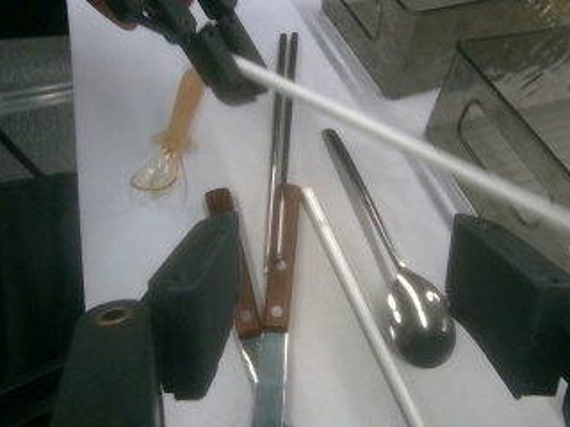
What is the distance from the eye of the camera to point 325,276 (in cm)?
23.1

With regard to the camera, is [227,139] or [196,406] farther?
[227,139]

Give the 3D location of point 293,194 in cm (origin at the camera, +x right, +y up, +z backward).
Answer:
(0.6, 1.2, -25.3)

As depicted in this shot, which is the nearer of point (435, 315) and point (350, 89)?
point (435, 315)

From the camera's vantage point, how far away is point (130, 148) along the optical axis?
0.935 feet

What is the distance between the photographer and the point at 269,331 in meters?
0.204

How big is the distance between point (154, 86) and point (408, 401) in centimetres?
29.1

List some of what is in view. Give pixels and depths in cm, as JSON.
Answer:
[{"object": "spoon", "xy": [417, 315], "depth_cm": 20.6}]

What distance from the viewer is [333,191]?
0.874 ft

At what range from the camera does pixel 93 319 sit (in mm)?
66

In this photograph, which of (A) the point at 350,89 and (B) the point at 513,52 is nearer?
(B) the point at 513,52

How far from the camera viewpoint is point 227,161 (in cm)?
27.9

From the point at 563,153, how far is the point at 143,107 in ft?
1.075

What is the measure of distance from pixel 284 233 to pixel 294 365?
0.245 feet

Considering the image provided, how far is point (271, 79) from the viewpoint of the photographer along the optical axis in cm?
19.7

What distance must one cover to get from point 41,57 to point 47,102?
0.714 feet

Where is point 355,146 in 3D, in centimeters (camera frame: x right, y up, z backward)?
(5.3, 5.0, -28.9)

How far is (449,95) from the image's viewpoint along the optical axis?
0.252 metres
